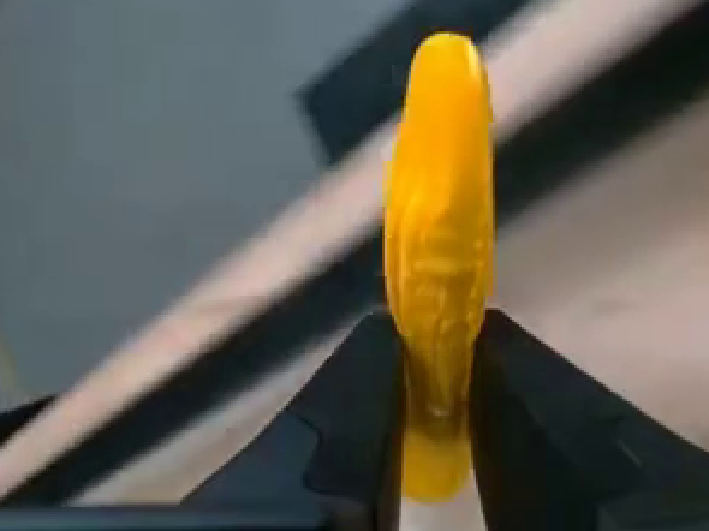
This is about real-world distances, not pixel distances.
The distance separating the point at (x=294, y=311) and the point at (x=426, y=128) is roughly 17cm.
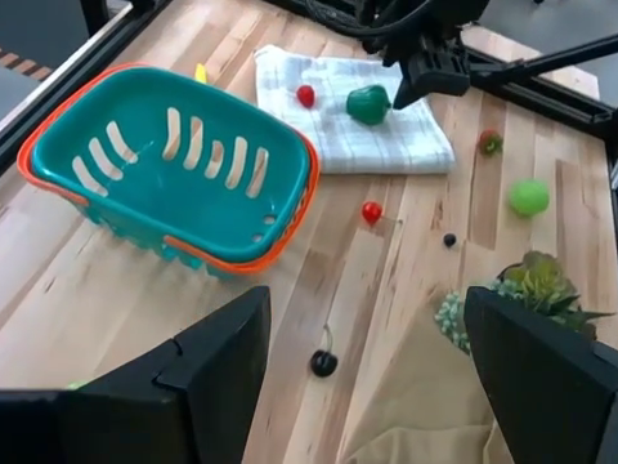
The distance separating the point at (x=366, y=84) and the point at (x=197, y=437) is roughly 59cm.
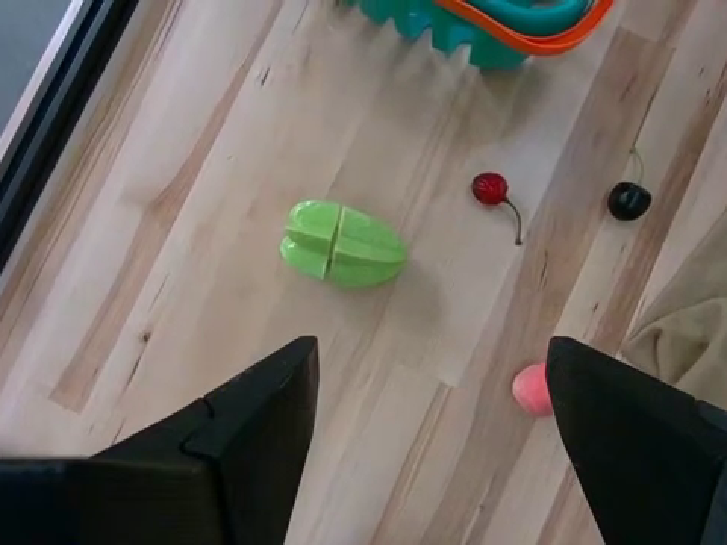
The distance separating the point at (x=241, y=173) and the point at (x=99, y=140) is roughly 10cm.
